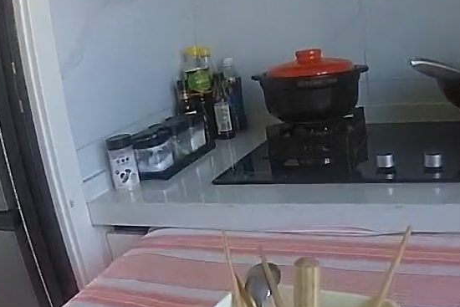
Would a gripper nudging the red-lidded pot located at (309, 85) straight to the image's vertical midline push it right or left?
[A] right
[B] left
B
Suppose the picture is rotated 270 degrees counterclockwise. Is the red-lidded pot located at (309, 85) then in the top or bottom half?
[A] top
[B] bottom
B
